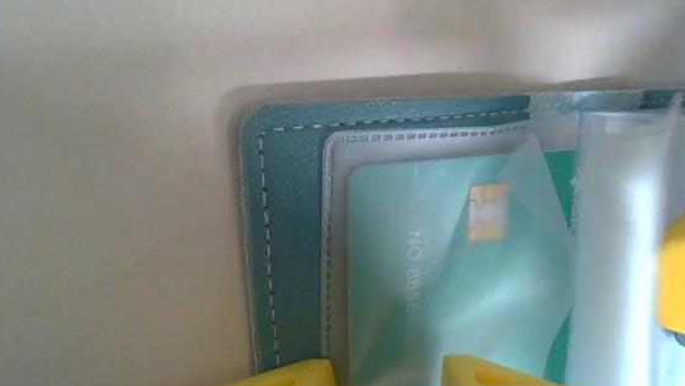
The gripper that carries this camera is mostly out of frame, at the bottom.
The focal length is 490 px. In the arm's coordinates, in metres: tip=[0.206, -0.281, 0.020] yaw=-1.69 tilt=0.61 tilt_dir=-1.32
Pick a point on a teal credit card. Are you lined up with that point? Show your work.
Teal credit card: at (462, 241)
Where the gripper would land if lowered vertically: (382, 378)
Error right in the picture ≈ 0.015 m
Error up in the picture ≈ 0.026 m
Picture right, in the arm's axes = (cos(yaw), sin(yaw)) = (cos(-1.69), sin(-1.69)) = (-0.119, -0.993)
Picture up, in the arm's axes = (-sin(yaw), cos(yaw)) = (0.993, -0.119)
Move = error right * picture right + error up * picture up = 0.015 * (-0.119, -0.993) + 0.026 * (0.993, -0.119) = (0.024, -0.018) m
Goal = tip + move = (0.206, -0.281) + (0.024, -0.018) = (0.230, -0.299) m
Length of the move = sqrt(0.024^2 + (-0.018)^2) = 0.030 m
Lined up (within 0.02 m)? 0.030 >= 0.02, so no
